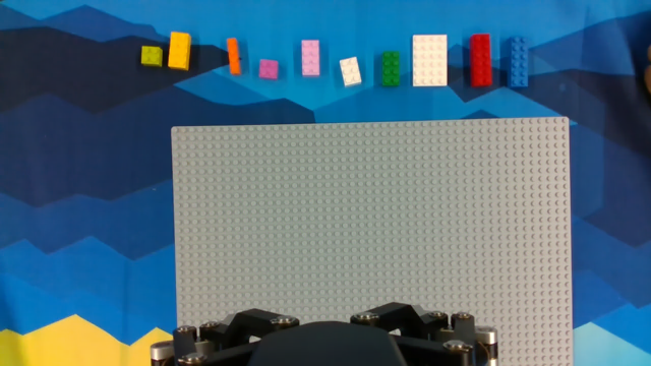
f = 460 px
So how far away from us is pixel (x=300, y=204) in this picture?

44.6 centimeters

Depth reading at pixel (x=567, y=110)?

45.0 centimeters

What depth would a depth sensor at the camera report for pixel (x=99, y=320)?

44.6 centimeters

